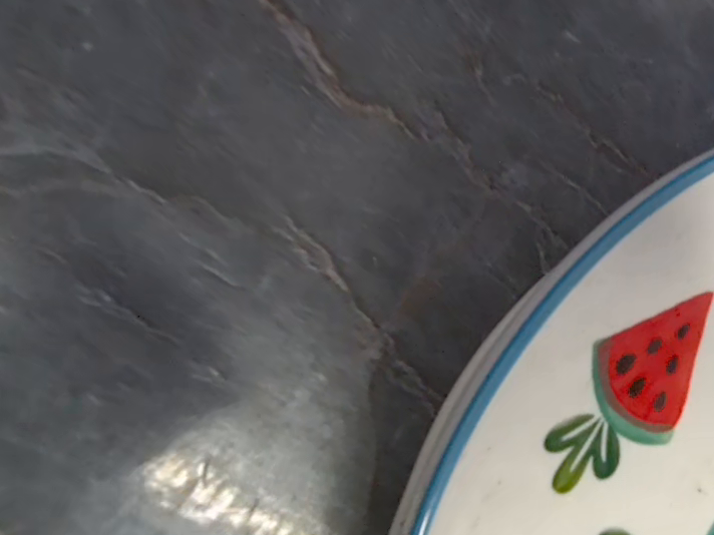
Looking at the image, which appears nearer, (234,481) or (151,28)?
(151,28)

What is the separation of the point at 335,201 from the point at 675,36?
87mm

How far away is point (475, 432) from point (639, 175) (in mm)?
78

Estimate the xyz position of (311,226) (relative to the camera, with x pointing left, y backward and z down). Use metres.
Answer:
(0.007, -0.142, -0.007)

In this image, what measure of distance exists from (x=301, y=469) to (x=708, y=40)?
13.2 centimetres

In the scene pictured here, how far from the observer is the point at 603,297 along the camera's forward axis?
0.129m

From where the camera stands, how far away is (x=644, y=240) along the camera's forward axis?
0.399 ft

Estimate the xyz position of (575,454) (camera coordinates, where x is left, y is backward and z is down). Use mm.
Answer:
(-48, -142, 39)

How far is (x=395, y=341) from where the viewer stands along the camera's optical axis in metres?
0.151

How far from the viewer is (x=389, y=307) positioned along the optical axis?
0.149 meters

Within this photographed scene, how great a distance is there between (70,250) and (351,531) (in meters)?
0.077

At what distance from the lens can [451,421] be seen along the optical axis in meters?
0.122

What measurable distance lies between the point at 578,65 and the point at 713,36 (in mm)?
39

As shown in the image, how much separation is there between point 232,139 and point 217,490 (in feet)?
0.213

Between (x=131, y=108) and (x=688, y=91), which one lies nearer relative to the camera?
(x=131, y=108)

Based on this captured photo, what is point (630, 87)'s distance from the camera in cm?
15.0

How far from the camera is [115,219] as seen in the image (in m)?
0.135

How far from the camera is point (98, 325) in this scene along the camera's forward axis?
0.454ft

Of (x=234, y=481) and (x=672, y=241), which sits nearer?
(x=672, y=241)

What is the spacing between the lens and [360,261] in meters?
0.145

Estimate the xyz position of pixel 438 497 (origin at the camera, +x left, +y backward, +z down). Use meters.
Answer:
(-0.015, -0.119, 0.038)
